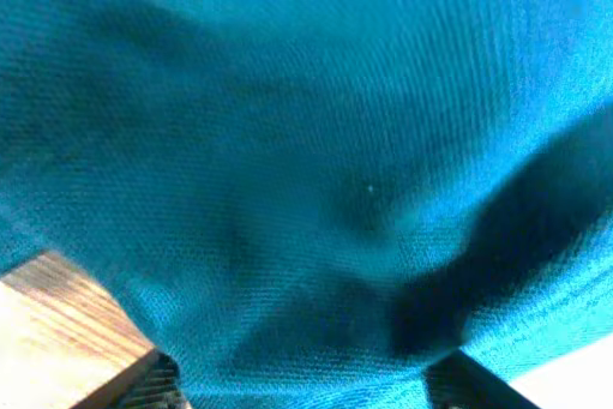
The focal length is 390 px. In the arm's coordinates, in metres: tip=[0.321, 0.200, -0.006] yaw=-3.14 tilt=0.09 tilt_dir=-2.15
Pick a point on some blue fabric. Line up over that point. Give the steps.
Blue fabric: pixel (359, 185)
Going straight down, the gripper lands at: (313, 357)
Gap right in the picture: about 0.010 m
Gap up in the picture: about 0.043 m
Picture right, in the arm's axes = (cos(yaw), sin(yaw)) = (cos(-3.14), sin(-3.14)) = (-1.000, -0.002)
Picture up, in the arm's axes = (-sin(yaw), cos(yaw)) = (0.002, -1.000)
Move = gap right * picture right + gap up * picture up = 0.010 * (-1.000, -0.002) + 0.043 * (0.002, -1.000) = (-0.010, -0.043) m
Goal = tip + move = (0.321, 0.200) + (-0.010, -0.043) = (0.311, 0.157) m
Length of the move = sqrt((-0.010)^2 + (-0.043)^2) = 0.044 m
Lined up before the move (within 0.02 m)? 0.044 >= 0.02, so no
